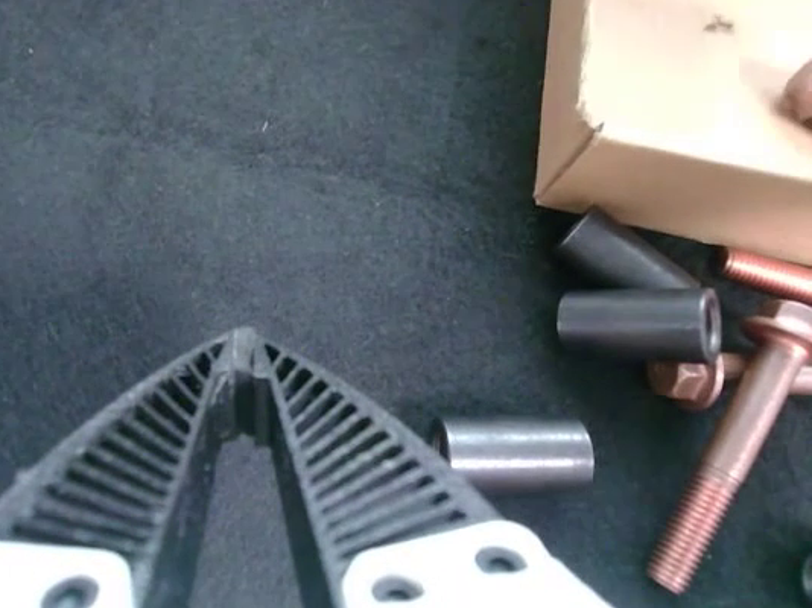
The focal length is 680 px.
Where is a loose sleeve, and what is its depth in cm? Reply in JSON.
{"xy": [511, 452], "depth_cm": 17.5}
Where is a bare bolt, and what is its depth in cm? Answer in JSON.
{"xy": [729, 468], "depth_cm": 17.2}
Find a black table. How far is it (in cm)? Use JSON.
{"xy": [145, 113], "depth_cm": 22.9}
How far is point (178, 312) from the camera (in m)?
0.200
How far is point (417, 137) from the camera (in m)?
0.228
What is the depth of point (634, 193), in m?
0.194
